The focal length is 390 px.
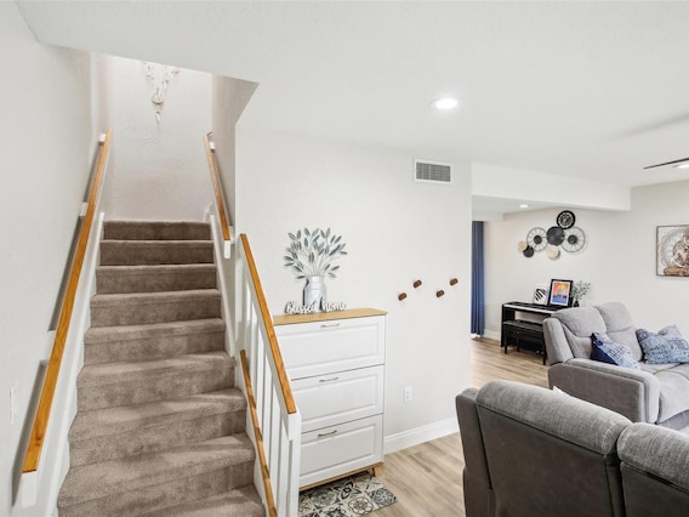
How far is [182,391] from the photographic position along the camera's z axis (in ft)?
8.02

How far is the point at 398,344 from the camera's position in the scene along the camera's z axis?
3211mm

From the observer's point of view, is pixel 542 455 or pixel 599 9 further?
pixel 542 455

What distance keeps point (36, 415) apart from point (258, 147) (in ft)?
6.19

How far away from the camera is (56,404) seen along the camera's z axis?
183 centimetres

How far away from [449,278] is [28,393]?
2957 millimetres

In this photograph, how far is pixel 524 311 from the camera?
605 cm

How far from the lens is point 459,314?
3.54 m

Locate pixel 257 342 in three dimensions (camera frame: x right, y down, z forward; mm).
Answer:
(-514, 500, 2292)

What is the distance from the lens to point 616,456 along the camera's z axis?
1.32 metres

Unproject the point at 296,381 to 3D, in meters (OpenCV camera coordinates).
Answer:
(-0.31, 0.80, 2.51)

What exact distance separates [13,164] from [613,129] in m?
3.24

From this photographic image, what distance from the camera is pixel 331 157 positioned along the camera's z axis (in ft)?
9.58

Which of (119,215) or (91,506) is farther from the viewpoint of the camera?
(119,215)

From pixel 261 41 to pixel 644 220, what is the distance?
17.7 feet

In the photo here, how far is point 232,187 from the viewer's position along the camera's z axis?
107 inches

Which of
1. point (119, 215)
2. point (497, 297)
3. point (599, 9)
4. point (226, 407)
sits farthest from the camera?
point (497, 297)

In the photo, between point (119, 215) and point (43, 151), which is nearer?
point (43, 151)

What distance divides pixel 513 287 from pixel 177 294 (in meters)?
5.70

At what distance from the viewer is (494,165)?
12.2ft

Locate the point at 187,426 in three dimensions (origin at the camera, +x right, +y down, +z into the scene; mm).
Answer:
(-924, 989, 2279)

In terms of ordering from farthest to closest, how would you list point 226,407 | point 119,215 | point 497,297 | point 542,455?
point 497,297 → point 119,215 → point 226,407 → point 542,455

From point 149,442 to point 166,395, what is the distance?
0.29 m
